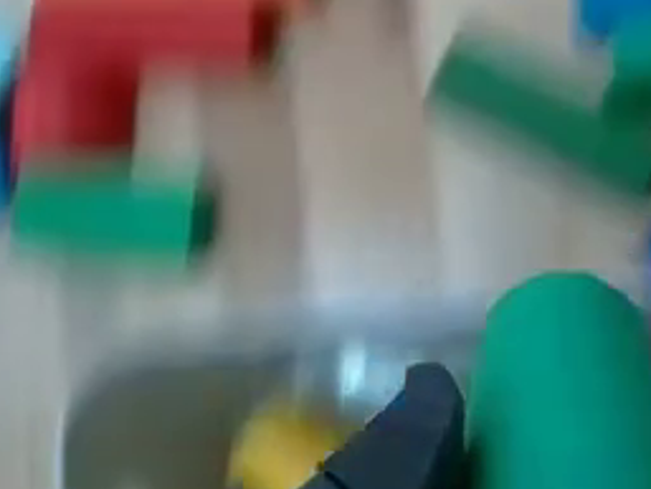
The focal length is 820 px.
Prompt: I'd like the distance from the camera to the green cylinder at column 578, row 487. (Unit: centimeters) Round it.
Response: 8cm

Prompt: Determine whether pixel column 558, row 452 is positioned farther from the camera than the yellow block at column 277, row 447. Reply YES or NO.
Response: NO

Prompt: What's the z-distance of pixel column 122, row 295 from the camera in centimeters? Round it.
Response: 29cm

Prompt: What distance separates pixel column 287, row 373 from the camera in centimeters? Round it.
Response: 27cm

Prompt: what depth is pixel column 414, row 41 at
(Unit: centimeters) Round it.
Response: 27cm

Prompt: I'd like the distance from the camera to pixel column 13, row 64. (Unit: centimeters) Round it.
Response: 29cm

